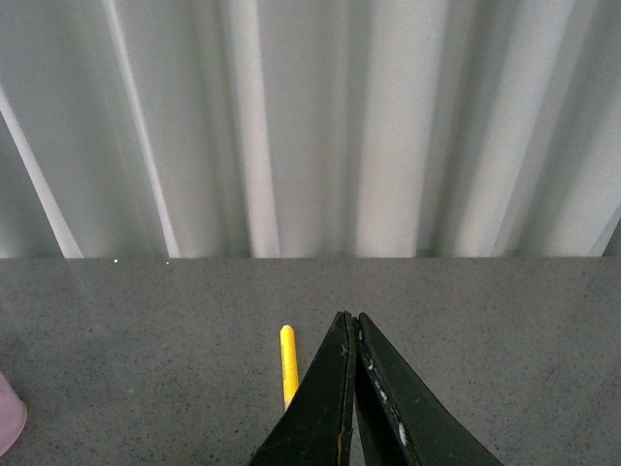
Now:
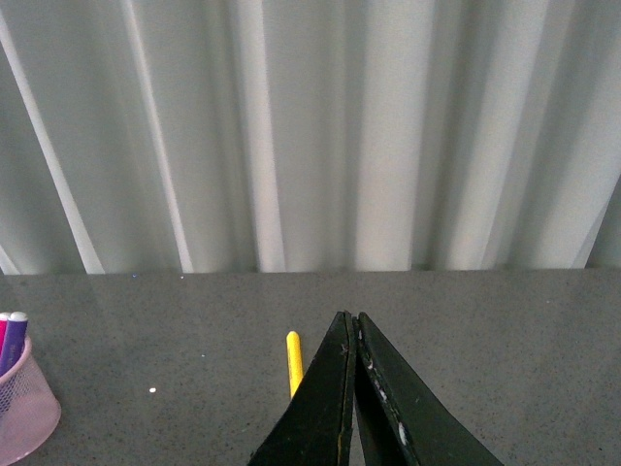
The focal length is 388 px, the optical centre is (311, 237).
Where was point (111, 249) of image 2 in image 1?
[90, 231]
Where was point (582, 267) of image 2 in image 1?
[599, 255]
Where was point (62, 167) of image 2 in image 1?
[29, 140]
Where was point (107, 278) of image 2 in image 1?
[85, 263]
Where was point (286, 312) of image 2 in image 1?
[280, 302]
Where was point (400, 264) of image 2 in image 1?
[404, 251]
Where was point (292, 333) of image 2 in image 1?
[286, 327]
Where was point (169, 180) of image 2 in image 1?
[150, 156]
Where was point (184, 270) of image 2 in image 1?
[170, 254]
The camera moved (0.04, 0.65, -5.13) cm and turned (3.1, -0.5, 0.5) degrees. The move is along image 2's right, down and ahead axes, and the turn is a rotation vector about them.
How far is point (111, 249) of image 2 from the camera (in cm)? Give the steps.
In image 1: (90, 231)
Lens distortion: small
Without the rotation = (90, 231) rotated by (-3.1, 0.5, -0.5) degrees = (94, 254)
Parallax in x = 94 - 111 = -17 px
Pixels from centre = 94 - 311 = -217 px
Depth = (focal length · move right - pixels from centre · move ahead) / parallax = (388 · 0.04 - (-217) · (-5.13)) / (-17) = (15.52 - 1113.21) / (-17) = -1097.69 / (-17) = 64.6 cm
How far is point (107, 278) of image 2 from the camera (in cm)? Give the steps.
In image 1: (85, 263)
Lens distortion: small
Without the rotation = (85, 263) rotated by (-3.1, 0.5, -0.5) degrees = (89, 286)
Parallax in x = 89 - 107 = -18 px
Pixels from centre = 89 - 311 = -222 px
Depth = (focal length · move right - pixels from centre · move ahead) / parallax = (388 · 0.04 - (-222) · (-5.13)) / (-18) = (15.52 - 1138.86) / (-18) = -1123.34 / (-18) = 62.4 cm
